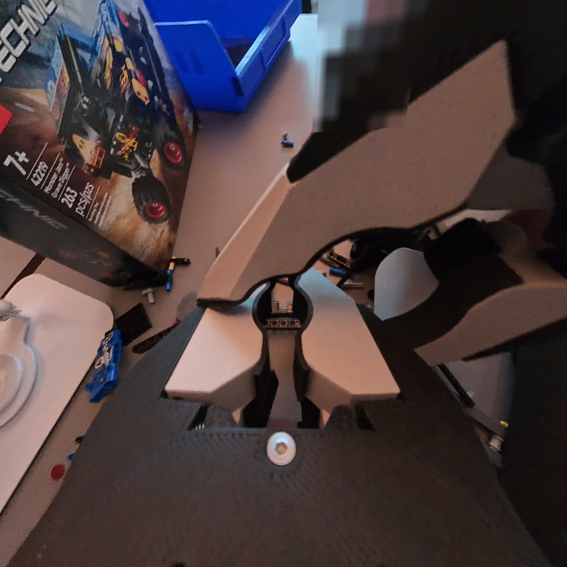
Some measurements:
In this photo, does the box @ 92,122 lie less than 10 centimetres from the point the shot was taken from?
No

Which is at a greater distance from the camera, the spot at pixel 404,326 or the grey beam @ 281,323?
The grey beam @ 281,323

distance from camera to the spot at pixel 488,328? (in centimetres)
About 7.8 centimetres

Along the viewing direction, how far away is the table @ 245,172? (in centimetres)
About 30.2 centimetres

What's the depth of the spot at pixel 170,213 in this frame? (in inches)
About 10.7 inches

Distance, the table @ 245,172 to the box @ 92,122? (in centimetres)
About 15.6 centimetres

